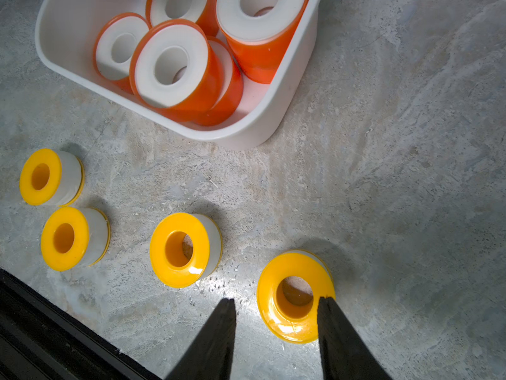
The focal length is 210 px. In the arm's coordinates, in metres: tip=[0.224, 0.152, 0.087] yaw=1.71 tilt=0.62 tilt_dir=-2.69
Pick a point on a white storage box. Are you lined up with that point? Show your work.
White storage box: at (70, 21)
Spot straight below the gripper: (290, 274)
Offset right in the picture ≈ -0.217 m
Offset up in the picture ≈ 0.214 m
Picture right, in the arm's axes = (cos(yaw), sin(yaw)) = (cos(1.71), sin(1.71)) = (-0.139, 0.990)
Picture up, in the arm's axes = (-sin(yaw), cos(yaw)) = (-0.990, -0.139)
Move = offset right * picture right + offset up * picture up = -0.217 * (-0.139, 0.990) + 0.214 * (-0.990, -0.139) = (-0.182, -0.245) m
New position = tip + move = (0.224, 0.152) + (-0.182, -0.245) = (0.042, -0.093) m
Length of the move = sqrt((-0.182)^2 + (-0.245)^2) = 0.305 m
Lined up (within 0.02 m)? 0.305 >= 0.02, so no
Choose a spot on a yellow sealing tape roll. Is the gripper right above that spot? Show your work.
Yellow sealing tape roll: at (290, 319)
Spot straight below the gripper: (290, 274)
Offset right in the picture ≈ 0.000 m
Offset up in the picture ≈ -0.029 m
Picture right, in the arm's axes = (cos(yaw), sin(yaw)) = (cos(1.71), sin(1.71)) = (-0.139, 0.990)
Picture up, in the arm's axes = (-sin(yaw), cos(yaw)) = (-0.990, -0.139)
Move = offset right * picture right + offset up * picture up = 0.000 * (-0.139, 0.990) + (-0.029) * (-0.990, -0.139) = (0.029, 0.004) m
New position = tip + move = (0.224, 0.152) + (0.029, 0.004) = (0.253, 0.156) m
Length of the move = sqrt(0.029^2 + 0.004^2) = 0.029 m
Lined up (within 0.02 m)? 0.029 >= 0.02, so no
